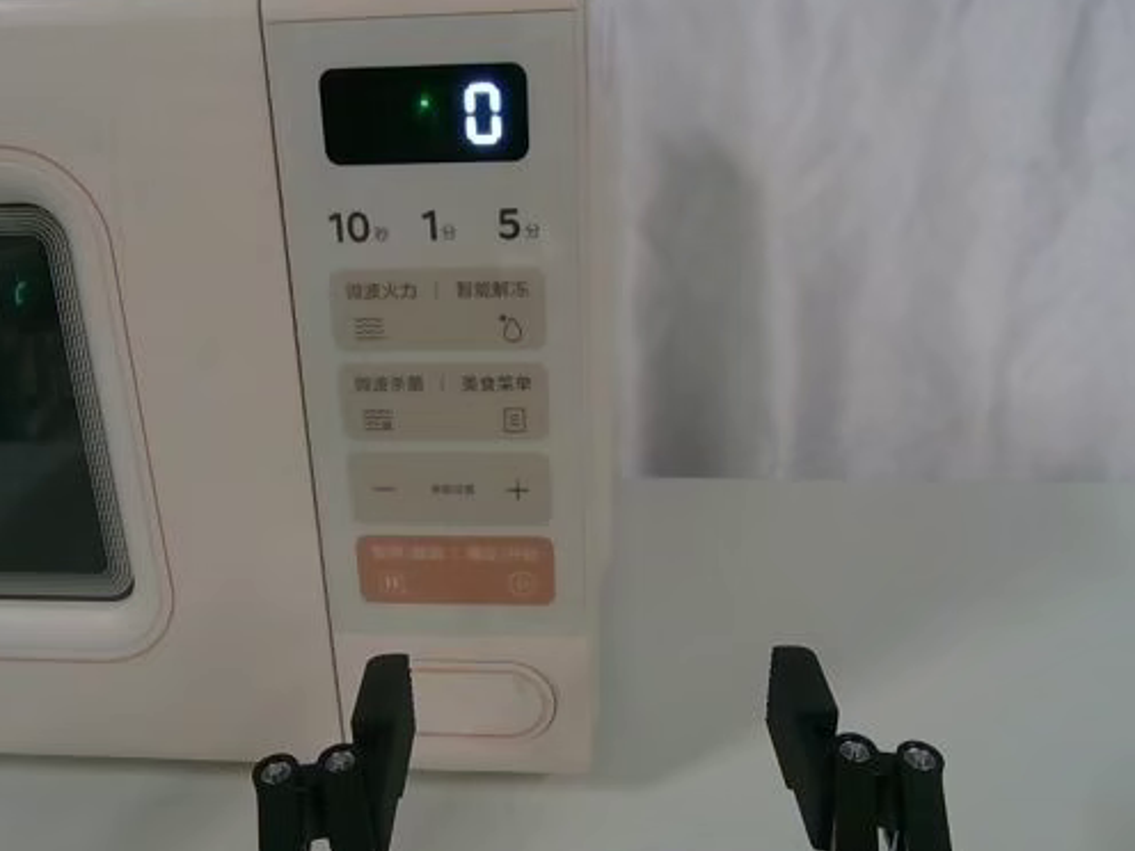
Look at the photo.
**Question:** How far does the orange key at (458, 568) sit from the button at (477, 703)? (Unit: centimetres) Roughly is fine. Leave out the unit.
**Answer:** 5

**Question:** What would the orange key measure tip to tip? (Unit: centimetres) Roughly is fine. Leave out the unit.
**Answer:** 6

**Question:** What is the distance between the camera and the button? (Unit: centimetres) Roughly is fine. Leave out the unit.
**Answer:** 28

